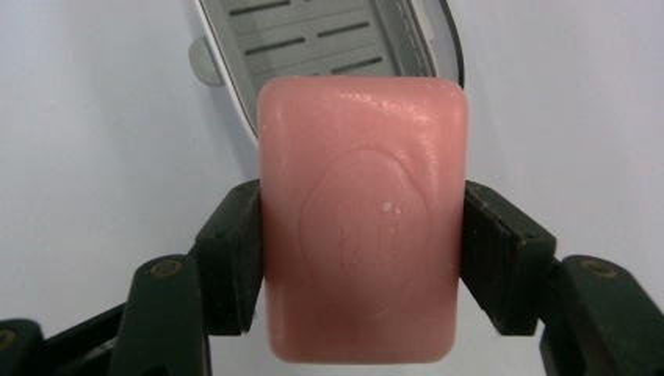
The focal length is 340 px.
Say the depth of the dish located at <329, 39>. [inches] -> Approx. 6.8 in
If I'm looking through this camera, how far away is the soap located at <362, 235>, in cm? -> Approx. 7.5 cm
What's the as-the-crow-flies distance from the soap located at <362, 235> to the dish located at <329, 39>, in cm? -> Approx. 12.9 cm
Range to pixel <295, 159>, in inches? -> Approx. 2.9 in
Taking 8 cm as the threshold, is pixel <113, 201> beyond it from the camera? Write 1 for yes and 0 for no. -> 1
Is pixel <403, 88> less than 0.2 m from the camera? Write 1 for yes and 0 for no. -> 1
